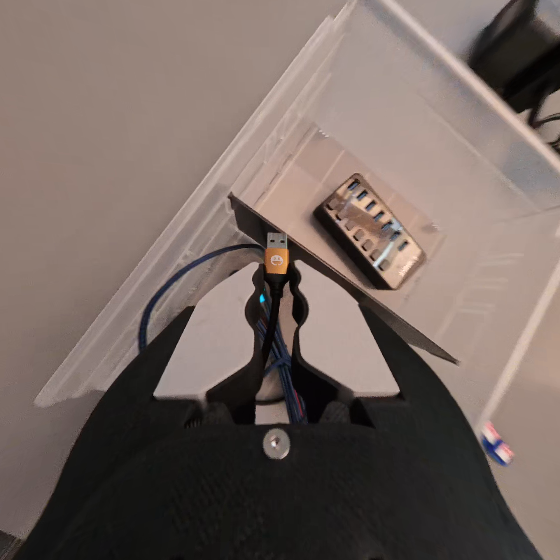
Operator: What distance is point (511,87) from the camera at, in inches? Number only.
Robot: 10
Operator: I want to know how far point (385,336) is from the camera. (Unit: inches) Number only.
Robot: 3
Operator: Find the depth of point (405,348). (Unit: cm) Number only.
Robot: 8
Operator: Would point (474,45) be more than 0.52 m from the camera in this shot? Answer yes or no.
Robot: no
